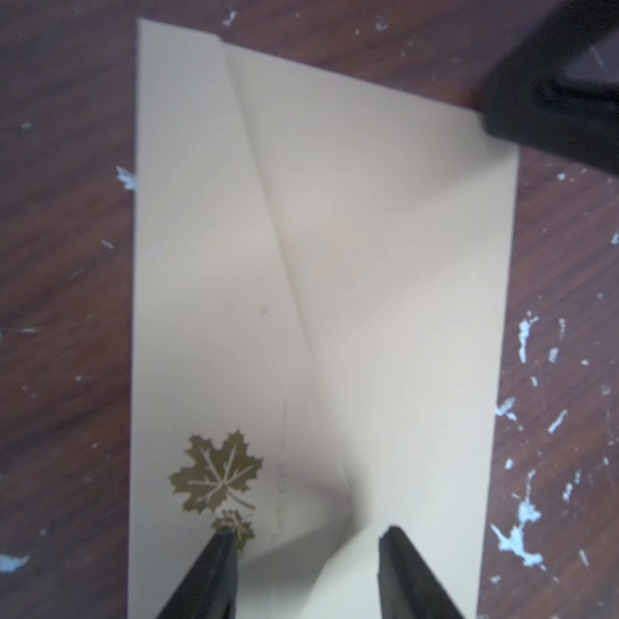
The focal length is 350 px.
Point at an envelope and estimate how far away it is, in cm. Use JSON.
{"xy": [326, 192], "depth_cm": 9.5}
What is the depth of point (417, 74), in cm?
9.9
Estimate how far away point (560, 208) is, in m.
0.11
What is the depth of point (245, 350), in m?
0.09
